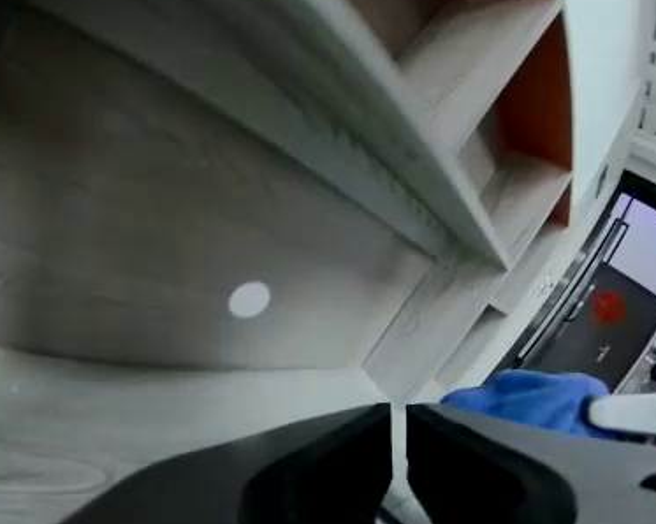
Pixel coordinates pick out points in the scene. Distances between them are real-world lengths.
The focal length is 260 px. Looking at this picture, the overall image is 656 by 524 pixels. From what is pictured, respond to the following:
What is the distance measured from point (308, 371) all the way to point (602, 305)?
14.304 ft

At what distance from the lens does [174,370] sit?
308mm

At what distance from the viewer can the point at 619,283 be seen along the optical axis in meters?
2.293

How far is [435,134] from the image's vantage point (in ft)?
0.517

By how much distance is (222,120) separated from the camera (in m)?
0.217

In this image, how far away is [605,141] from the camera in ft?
2.286

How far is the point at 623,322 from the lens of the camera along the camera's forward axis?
7.101ft

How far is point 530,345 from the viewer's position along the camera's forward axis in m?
2.121

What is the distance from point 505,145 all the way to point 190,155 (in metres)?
0.498

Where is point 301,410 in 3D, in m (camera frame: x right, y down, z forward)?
(-0.045, 0.208, 0.352)

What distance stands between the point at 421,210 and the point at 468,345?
0.455 meters

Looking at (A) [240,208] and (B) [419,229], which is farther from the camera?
(B) [419,229]

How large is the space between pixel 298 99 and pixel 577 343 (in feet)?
14.271

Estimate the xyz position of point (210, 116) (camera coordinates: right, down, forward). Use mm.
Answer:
(-102, -119, 211)

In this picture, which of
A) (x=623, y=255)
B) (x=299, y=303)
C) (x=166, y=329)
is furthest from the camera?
(x=623, y=255)

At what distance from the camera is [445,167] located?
0.178 m

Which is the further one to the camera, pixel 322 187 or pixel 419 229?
pixel 419 229

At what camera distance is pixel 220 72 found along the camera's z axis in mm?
185

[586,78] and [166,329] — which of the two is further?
[586,78]

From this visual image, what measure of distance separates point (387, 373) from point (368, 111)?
0.463m

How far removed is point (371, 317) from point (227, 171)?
1.116 feet

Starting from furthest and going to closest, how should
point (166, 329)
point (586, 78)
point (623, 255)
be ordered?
point (623, 255) → point (586, 78) → point (166, 329)

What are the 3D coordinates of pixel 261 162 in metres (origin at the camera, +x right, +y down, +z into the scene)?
(-0.065, -0.094, 0.253)
